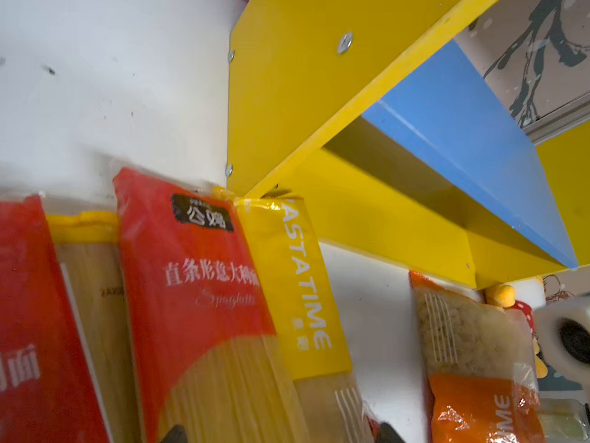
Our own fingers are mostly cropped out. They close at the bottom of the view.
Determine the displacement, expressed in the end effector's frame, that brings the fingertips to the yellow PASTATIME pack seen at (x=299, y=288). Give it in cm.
right by 1.7 centimetres; down by 3.0 centimetres; forward by 13.3 centimetres
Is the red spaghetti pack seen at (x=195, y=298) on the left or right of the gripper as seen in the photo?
left
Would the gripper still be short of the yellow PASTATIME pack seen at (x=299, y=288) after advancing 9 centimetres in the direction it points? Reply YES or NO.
YES
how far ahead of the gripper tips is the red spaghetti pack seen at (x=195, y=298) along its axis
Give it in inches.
2.6 inches
